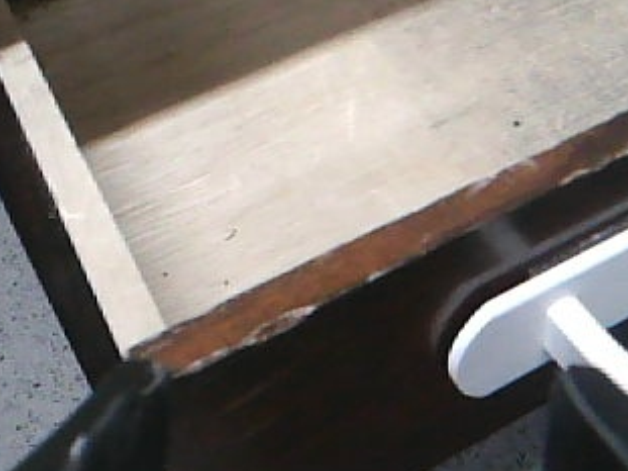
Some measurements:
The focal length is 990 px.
Question: Is the camera more than 2 in away from the surface at 47,451? (yes/no)
Answer: Yes

Question: Of the two, the surface at 495,469 and the surface at 130,138, which one is farther back? Answer in a sentence.
Answer: My answer is the surface at 495,469.

Question: Depth order question: does the surface at 225,316 come after the surface at 524,318 going away from the camera? (yes/no)
Answer: No

Question: What's the distance to the surface at 507,71 from the camera position, in inches? A rough figure will do. Answer in a sentence.
Answer: Its depth is about 12 in.

Question: Is the surface at 477,162 less than 20 in from the camera? (yes/no)
Answer: Yes

Question: how far apart the surface at 507,71 and the surface at 524,318
In inches, please. A rough figure will do. Answer in a sentence.
Answer: The distance is about 5 in.

